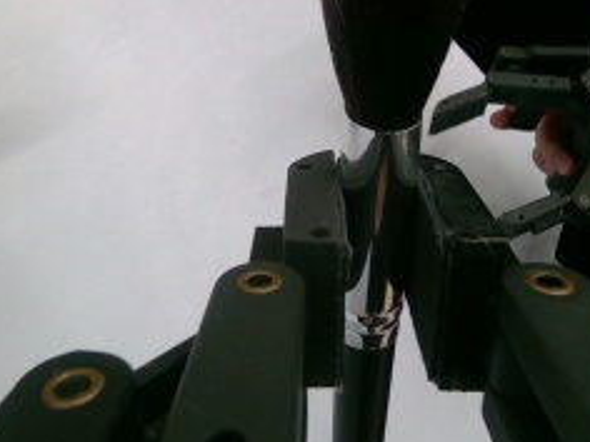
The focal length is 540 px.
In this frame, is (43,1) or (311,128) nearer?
(43,1)

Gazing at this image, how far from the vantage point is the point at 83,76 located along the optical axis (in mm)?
264

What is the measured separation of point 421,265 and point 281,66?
286 millimetres

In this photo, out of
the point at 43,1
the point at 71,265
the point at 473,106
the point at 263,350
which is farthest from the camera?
the point at 473,106

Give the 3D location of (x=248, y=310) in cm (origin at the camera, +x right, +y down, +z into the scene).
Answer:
(-0.6, 1.1, 6.9)

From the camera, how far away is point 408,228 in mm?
94

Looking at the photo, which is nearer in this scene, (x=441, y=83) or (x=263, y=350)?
(x=263, y=350)

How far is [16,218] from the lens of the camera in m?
0.219

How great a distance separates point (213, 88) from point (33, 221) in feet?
0.426

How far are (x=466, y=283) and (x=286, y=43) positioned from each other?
316 mm

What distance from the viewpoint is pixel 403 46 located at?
77mm

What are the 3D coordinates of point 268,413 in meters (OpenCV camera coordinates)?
(-0.002, 0.018, 0.053)

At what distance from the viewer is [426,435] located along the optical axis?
0.289m

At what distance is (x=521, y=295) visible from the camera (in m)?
0.069

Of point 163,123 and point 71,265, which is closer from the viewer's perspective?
point 71,265

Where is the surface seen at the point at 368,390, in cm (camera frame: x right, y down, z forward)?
(1.5, 3.3, 10.8)

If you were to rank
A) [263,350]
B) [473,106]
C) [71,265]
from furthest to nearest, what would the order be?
[473,106]
[71,265]
[263,350]

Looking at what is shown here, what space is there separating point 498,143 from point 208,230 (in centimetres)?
30.9

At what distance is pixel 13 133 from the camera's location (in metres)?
0.232

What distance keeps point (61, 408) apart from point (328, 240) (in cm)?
4.0

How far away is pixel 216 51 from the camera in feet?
1.060

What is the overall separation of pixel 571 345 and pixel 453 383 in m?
0.027

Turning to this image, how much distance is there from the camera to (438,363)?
0.084 m
